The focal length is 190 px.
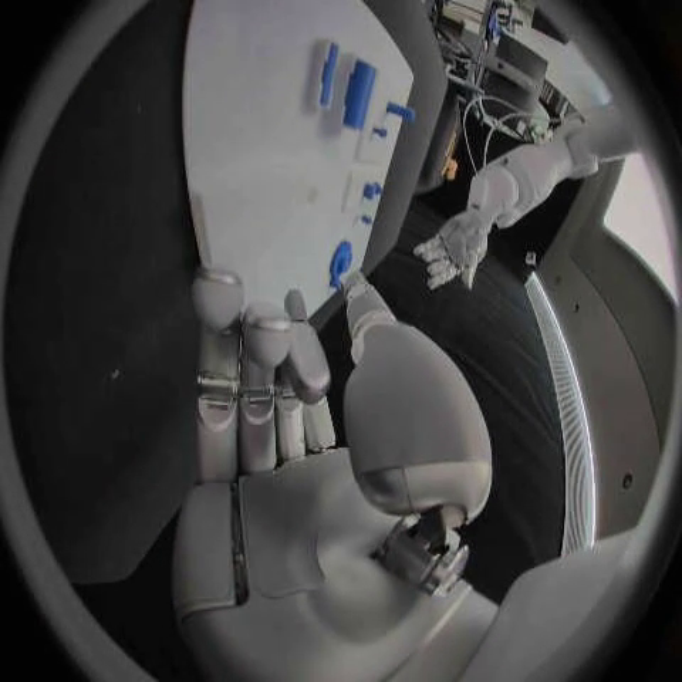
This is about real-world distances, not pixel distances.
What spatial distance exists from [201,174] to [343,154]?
0.18m

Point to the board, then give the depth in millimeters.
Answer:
[256, 158], 119 millimeters

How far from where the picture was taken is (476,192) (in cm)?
28.5

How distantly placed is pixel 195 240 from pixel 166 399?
13.2 cm

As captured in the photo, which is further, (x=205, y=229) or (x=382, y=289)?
(x=382, y=289)

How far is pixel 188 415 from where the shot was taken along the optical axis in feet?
0.61

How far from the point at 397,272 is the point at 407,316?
0.36m

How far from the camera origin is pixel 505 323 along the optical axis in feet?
4.36

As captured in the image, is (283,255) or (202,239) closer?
(202,239)

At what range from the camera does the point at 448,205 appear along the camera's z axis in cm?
232.1

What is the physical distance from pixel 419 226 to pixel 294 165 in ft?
7.13

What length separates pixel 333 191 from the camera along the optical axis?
225 millimetres

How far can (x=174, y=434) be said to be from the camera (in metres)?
0.17

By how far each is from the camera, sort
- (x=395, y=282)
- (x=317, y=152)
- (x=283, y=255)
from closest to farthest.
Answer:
(x=317, y=152)
(x=283, y=255)
(x=395, y=282)

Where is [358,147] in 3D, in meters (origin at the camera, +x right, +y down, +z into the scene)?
(0.032, -0.214, 0.212)

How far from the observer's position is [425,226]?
192.6cm

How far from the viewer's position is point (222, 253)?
140 millimetres

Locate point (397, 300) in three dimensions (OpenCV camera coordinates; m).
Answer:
(0.386, -0.199, 1.150)
